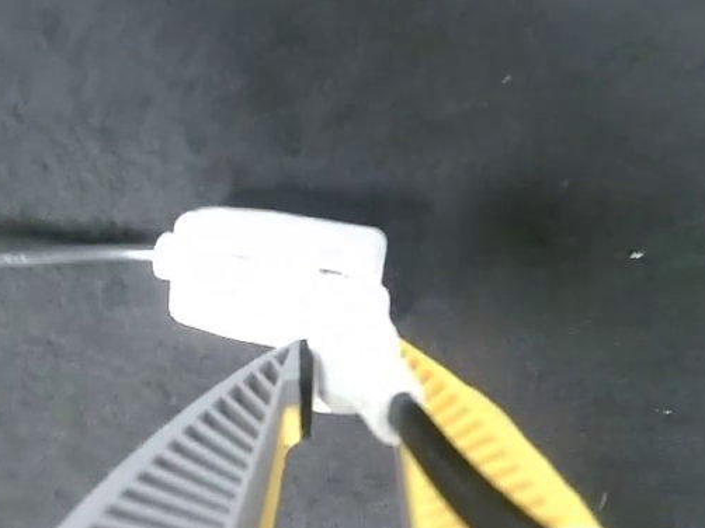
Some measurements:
Any idea how far the white plug at 363,384 is from pixel 648,225? Use millimetres. Just the number.
Answer: 88
Estimate depth: the white plug at 363,384. Use millimetres. Just the number.
Answer: 115
Where along the depth axis is pixel 59,297, counting from the camera? Use millimetres. Just the number.
Answer: 181
